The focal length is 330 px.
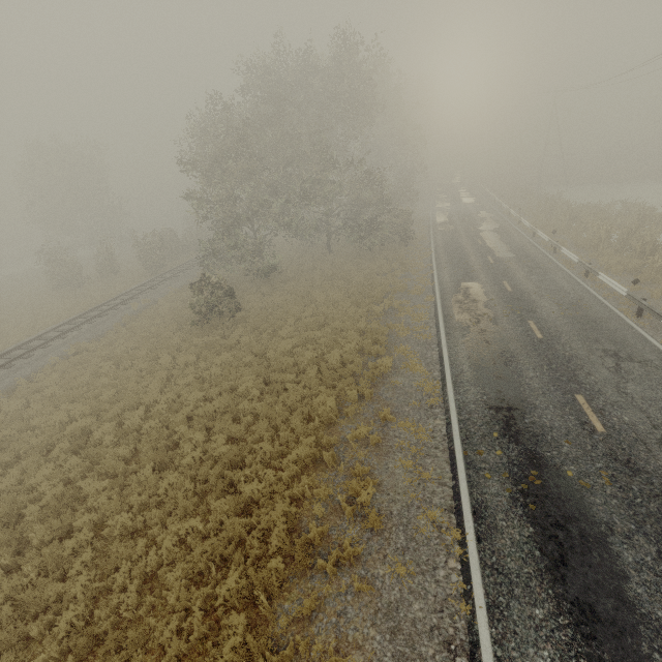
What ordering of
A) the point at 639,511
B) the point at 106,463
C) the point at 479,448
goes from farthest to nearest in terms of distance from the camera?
the point at 106,463, the point at 479,448, the point at 639,511

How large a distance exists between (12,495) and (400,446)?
11590 mm

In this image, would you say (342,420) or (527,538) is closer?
(527,538)

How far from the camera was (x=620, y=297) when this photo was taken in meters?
15.6

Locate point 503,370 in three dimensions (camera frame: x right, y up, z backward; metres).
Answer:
(6.04, -1.40, -11.62)

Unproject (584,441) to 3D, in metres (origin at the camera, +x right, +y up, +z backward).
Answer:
(6.55, -2.84, -8.54)

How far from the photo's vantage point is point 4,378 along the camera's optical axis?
16.3m

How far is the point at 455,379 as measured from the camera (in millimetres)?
11703

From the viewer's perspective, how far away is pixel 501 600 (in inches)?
233

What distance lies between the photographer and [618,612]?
549 centimetres

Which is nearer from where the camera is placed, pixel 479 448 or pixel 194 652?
pixel 194 652

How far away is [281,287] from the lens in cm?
2416

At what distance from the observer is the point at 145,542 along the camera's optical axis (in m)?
7.84

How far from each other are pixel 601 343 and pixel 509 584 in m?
9.99

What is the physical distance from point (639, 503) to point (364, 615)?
20.2 ft

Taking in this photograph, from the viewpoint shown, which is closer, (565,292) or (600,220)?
(565,292)

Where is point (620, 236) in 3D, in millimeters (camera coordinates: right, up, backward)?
(18656, 6107, -21359)

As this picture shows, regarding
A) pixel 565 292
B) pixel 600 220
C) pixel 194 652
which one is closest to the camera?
pixel 194 652

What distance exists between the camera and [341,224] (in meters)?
27.6

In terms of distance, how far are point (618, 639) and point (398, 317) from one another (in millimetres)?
13237

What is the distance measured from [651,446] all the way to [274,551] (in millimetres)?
9363
